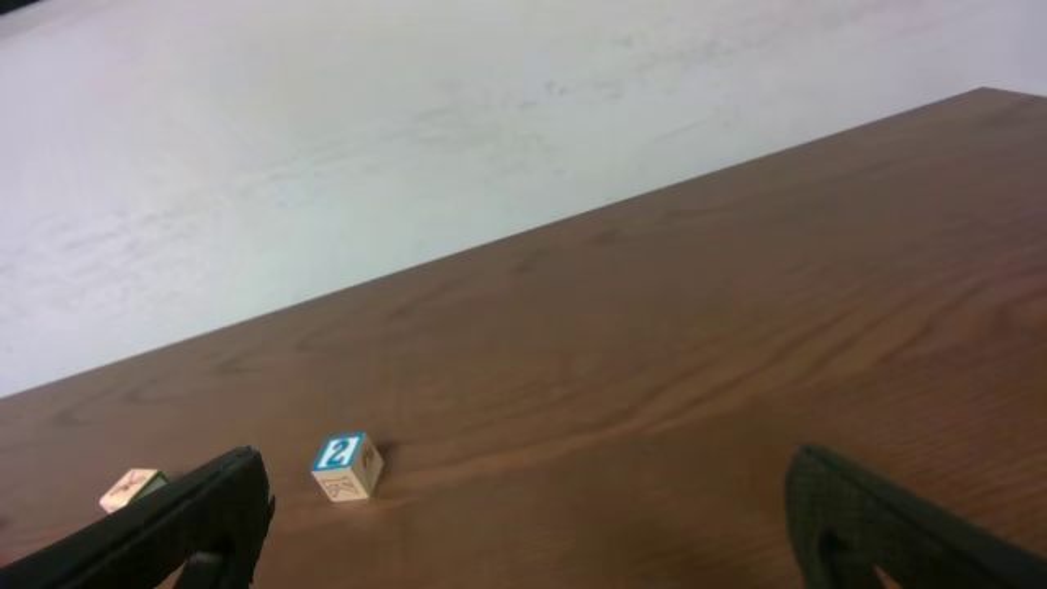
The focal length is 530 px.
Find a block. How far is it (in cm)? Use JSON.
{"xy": [347, 465], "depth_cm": 32.7}
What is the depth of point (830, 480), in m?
0.08
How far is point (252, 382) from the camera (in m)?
0.51
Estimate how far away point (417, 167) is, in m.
0.61
